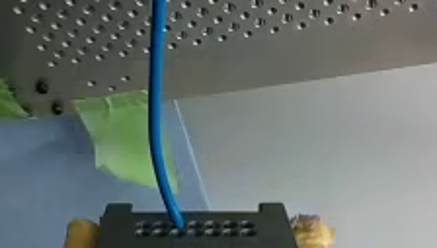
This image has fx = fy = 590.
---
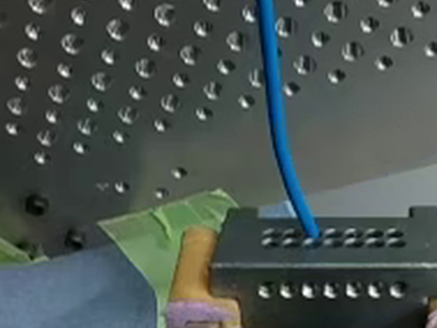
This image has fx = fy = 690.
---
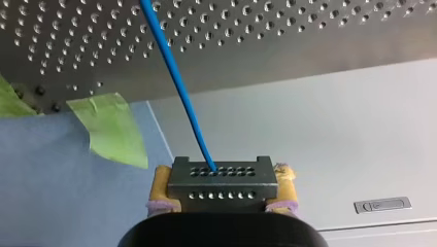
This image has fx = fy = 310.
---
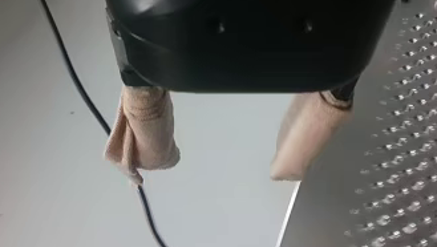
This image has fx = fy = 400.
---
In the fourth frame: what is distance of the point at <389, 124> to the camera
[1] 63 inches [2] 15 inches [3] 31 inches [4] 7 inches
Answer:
2
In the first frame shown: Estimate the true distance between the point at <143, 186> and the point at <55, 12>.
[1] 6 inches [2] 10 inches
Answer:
2
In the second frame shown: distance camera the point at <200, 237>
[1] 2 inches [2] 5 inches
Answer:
2
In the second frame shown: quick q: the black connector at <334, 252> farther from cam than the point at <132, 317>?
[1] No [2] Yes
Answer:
1
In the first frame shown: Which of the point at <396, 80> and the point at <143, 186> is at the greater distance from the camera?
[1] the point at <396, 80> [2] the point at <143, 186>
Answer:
2
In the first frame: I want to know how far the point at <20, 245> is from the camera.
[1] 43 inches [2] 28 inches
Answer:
2
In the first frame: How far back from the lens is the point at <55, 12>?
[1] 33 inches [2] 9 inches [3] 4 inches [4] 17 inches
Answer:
4
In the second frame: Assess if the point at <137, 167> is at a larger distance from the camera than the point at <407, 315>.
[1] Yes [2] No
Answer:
1
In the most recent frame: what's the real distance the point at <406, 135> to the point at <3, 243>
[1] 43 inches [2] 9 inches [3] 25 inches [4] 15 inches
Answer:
1
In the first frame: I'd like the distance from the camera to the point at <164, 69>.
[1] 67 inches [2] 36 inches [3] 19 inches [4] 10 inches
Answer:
3
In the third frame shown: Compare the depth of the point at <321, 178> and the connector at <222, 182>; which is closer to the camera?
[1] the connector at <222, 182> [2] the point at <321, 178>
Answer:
1
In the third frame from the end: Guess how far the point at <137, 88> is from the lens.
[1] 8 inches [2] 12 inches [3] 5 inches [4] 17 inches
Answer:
2
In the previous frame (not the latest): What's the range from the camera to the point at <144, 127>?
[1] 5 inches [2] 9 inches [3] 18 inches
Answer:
3
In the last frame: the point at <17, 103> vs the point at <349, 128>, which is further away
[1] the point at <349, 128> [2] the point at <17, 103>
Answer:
2
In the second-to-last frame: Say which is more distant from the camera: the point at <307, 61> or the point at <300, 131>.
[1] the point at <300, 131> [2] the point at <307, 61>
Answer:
1
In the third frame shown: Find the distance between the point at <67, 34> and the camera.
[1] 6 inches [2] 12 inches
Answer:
2
